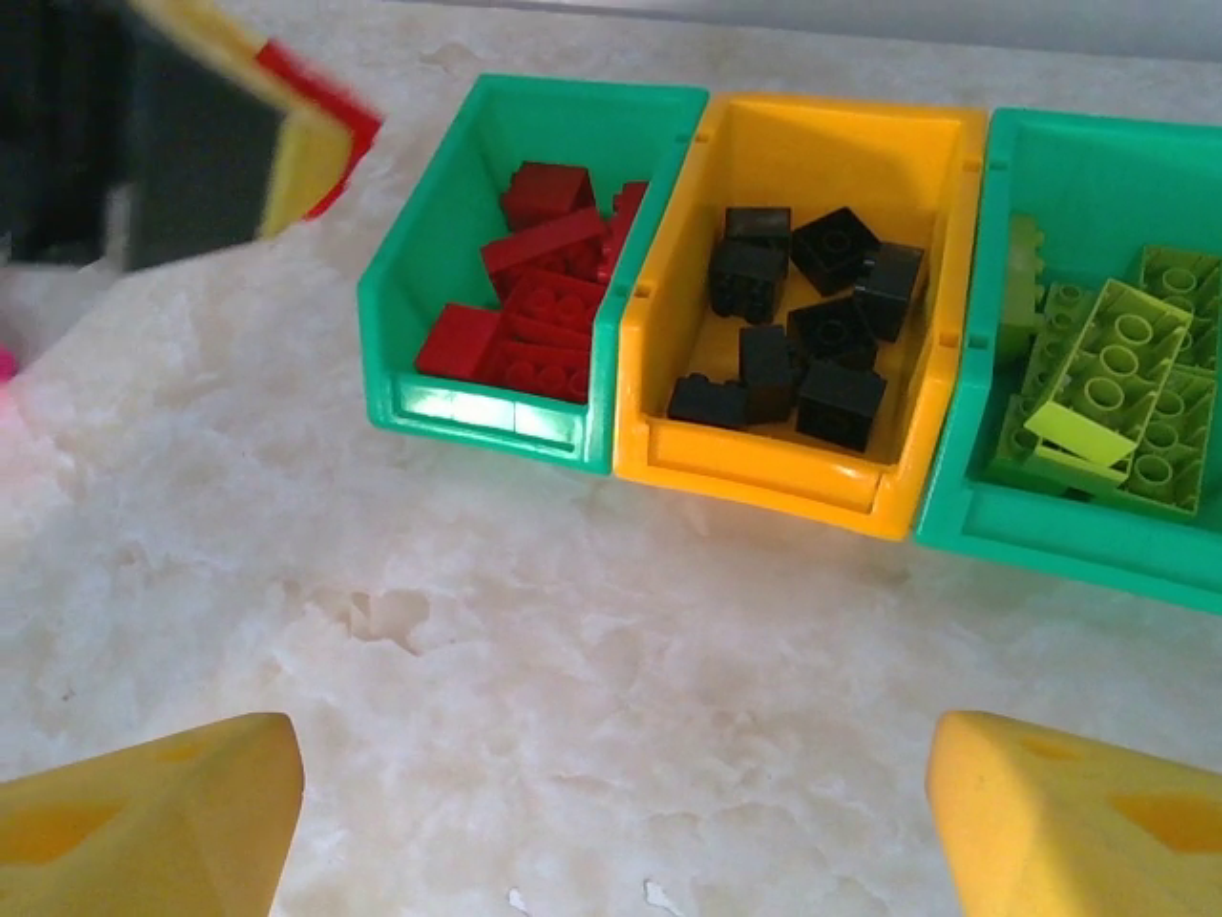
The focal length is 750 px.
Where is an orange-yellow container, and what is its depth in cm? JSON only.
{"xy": [902, 163], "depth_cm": 33.7}
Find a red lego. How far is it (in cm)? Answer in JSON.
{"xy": [545, 191], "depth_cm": 39.5}
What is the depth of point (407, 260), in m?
0.34
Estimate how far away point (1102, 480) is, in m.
0.27
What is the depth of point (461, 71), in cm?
51.1
